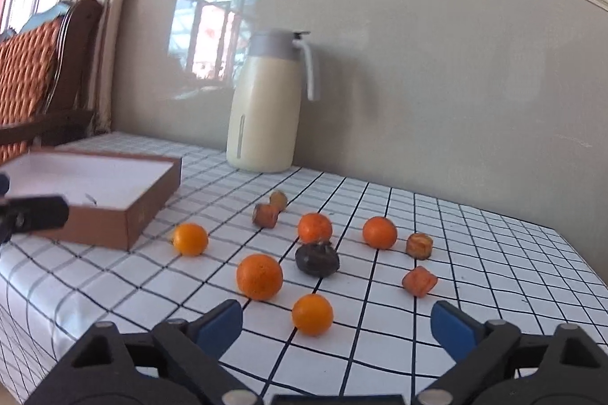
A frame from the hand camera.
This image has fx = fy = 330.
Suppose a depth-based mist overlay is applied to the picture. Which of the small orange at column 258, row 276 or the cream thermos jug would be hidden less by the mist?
the small orange

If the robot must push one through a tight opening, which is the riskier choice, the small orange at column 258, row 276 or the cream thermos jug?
the cream thermos jug

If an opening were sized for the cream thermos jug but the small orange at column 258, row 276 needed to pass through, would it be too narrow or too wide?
too wide

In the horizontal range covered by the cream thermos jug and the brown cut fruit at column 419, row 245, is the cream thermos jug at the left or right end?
left

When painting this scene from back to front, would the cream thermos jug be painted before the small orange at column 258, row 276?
yes

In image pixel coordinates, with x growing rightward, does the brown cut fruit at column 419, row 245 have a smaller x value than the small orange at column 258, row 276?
no

